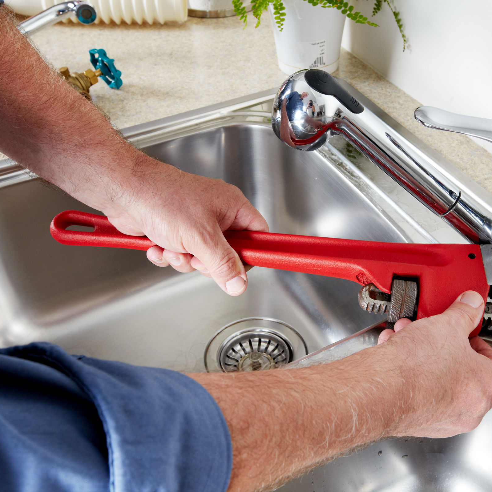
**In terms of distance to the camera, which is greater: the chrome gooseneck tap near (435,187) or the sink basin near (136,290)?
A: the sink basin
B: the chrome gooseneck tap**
A

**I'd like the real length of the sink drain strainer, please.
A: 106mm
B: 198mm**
A

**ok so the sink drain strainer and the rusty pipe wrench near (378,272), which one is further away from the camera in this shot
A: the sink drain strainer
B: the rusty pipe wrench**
A

